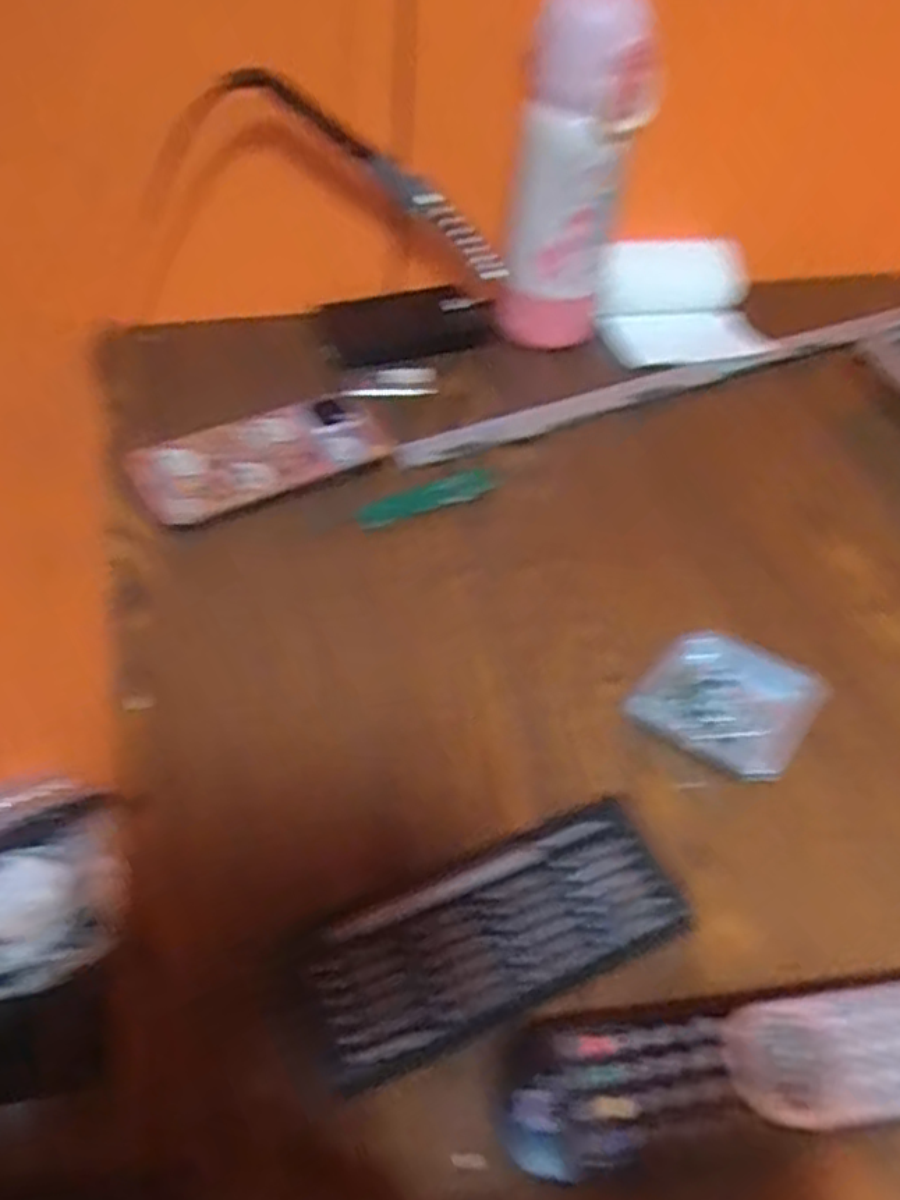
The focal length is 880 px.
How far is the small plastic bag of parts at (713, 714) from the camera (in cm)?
43.4
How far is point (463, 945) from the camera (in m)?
0.34
